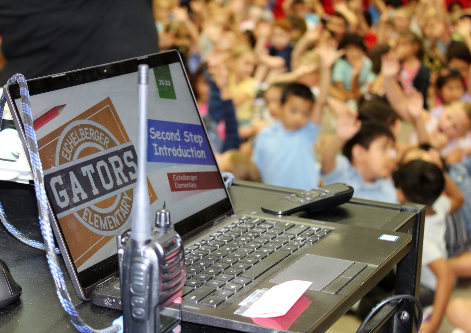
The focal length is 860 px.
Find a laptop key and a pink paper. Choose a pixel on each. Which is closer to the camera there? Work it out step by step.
Laptop key: at (265, 264), depth ≈ 100.2 cm
Pink paper: at (278, 299), depth ≈ 90.5 cm
Depths: 90.5 < 100.2
Answer: pink paper
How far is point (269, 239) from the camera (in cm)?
108.1
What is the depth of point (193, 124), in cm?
118.9
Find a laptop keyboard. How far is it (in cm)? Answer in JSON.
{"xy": [240, 256], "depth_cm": 102.3}
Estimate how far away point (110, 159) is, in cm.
104.3
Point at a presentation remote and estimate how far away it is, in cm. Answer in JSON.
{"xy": [310, 199], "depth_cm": 121.1}
